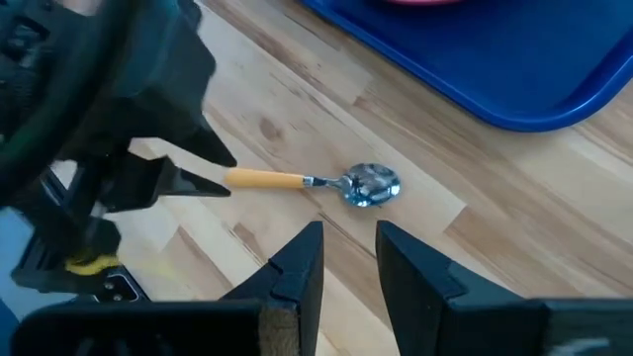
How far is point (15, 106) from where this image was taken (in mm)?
126

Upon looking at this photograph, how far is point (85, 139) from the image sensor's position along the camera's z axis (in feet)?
0.479

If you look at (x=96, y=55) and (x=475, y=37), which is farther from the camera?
(x=475, y=37)

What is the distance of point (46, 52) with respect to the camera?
0.132 m

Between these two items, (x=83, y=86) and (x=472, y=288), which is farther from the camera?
(x=83, y=86)

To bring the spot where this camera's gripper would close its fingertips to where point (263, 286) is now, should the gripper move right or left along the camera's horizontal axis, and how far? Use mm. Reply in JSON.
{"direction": "left", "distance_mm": 22}

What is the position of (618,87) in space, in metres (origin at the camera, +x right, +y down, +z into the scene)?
(0.222, -0.069, 0.238)

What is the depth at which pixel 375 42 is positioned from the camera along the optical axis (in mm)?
301

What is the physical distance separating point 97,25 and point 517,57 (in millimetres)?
307

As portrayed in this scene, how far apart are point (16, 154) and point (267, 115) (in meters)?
0.242

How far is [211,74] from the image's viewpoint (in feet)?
0.517

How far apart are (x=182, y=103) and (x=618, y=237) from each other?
321 millimetres

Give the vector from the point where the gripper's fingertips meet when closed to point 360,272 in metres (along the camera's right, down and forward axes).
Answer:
(0.025, 0.072, 0.199)

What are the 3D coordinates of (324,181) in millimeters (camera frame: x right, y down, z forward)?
(2, 3, 325)

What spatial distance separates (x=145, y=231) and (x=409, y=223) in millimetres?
318

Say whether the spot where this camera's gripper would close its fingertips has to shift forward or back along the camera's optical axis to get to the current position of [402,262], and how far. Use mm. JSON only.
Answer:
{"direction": "back", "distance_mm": 29}

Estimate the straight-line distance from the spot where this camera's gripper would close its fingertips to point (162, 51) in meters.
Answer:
0.100

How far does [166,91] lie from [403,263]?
0.110 meters

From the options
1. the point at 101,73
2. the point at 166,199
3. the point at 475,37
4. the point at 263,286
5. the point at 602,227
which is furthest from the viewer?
the point at 166,199

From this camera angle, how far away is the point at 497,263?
0.272 metres

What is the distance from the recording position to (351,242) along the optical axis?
314 mm

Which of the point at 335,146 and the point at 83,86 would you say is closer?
the point at 83,86

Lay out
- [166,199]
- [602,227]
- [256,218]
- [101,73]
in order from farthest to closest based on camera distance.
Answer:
[166,199] > [256,218] > [602,227] > [101,73]

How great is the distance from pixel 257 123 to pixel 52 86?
0.760 feet

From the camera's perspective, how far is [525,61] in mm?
277

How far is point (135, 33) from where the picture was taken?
0.124 meters

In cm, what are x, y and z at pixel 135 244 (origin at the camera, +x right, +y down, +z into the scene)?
(-23.5, 8.3, 39.8)
